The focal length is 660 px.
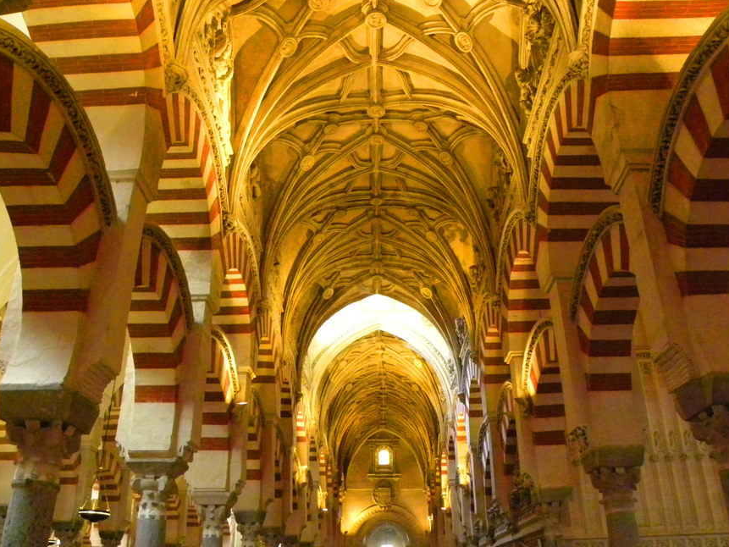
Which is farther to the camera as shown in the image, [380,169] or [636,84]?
[380,169]

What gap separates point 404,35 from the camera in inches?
401

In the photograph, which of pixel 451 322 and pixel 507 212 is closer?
pixel 507 212

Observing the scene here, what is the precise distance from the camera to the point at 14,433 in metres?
4.52

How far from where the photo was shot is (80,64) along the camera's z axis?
6207 mm

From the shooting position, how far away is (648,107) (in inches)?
228

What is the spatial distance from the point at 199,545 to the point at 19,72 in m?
13.4

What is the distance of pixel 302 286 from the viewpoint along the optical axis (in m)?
15.7

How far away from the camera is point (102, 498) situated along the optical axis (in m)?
12.1

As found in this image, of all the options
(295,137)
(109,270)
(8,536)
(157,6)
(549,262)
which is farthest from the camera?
(295,137)

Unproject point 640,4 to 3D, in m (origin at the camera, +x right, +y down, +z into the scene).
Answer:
(2.43, -2.37, 5.85)

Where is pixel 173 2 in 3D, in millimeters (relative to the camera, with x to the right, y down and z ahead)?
(-1973, -2789, 6858)

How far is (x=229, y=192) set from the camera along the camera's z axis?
30.4 feet

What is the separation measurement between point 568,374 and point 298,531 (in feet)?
36.1

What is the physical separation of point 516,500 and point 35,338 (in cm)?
847

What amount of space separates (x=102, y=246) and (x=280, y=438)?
880 centimetres

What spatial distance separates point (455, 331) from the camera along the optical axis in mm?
16996

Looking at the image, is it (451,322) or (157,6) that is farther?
(451,322)

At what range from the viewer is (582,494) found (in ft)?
33.3

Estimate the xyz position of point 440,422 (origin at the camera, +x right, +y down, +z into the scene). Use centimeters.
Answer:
(268, 526, 2318)

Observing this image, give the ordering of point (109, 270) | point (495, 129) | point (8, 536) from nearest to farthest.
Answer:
point (8, 536) < point (109, 270) < point (495, 129)

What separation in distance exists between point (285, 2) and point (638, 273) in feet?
21.2

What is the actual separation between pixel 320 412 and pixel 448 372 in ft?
18.6
